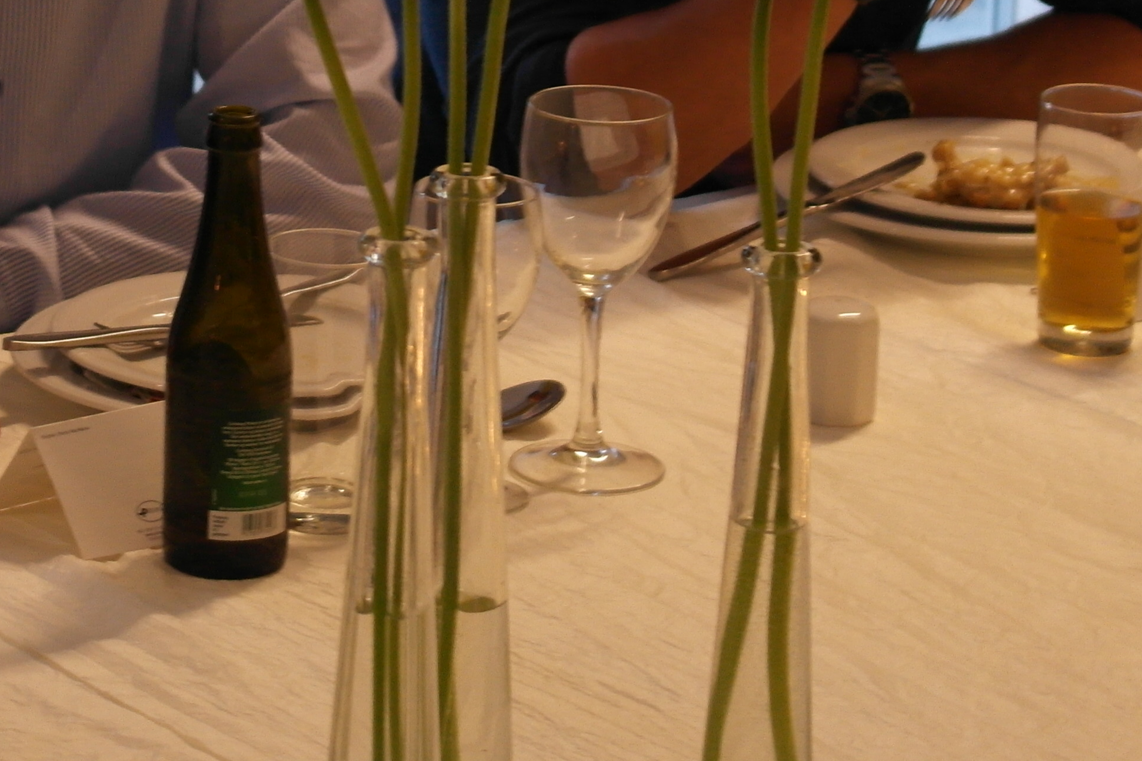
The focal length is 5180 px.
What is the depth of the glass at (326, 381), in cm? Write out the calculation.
Endpoints: (318, 228), (332, 535)
True size ≈ 15.5 cm
Apparent size = √((332 − 318)² + (535 − 228)²) = 307 px
Distance = focal length × true size ÷ apparent size = 5180 × 15.5 ÷ 307 = 261.5 cm
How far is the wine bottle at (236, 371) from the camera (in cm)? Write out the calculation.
Endpoints: (236, 106), (223, 579)
True size ≈ 23.2 cm
Apparent size = √((236 − 223)² + (579 − 106)²) = 473 px
Distance = focal length × true size ÷ apparent size = 5180 × 23.2 ÷ 473 = 254.1 cm
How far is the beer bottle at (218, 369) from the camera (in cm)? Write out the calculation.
Endpoints: (233, 103), (221, 578)
True size ≈ 23.3 cm
Apparent size = √((233 − 221)² + (578 − 103)²) = 475 px
Distance = focal length × true size ÷ apparent size = 5180 × 23.3 ÷ 475 = 254.1 cm
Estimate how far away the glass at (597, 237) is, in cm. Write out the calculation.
Endpoints: (602, 85), (587, 494)
True size ≈ 21.4 cm
Apparent size = √((602 − 587)² + (494 − 85)²) = 409 px
Distance = focal length × true size ÷ apparent size = 5180 × 21.4 ÷ 409 = 271.0 cm
